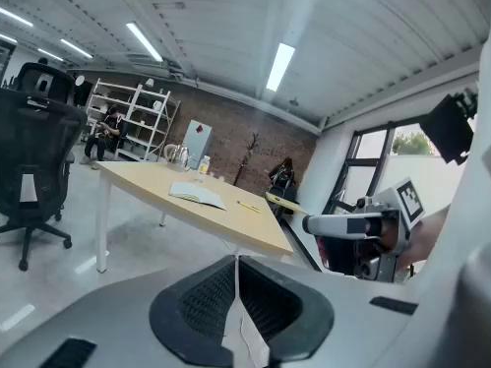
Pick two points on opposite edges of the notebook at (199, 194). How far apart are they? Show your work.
Real span ≈ 27.2 cm
Edge pixels: (171, 187), (221, 200)
Apparent span = √((221 - 171)² + (200 - 187)²) = 52 px
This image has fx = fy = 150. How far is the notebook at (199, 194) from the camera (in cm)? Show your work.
Distance from the camera = focal length × real span / apparent span = 150 × 27.2 / 52 = 78.5 cm
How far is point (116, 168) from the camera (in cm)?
61.1
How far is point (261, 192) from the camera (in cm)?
386.5
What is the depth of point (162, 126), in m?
3.68
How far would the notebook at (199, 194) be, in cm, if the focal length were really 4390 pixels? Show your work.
Distance from the camera = focal length × real span / apparent span = 4390 × 27.2 / 52 = 2296.3 cm
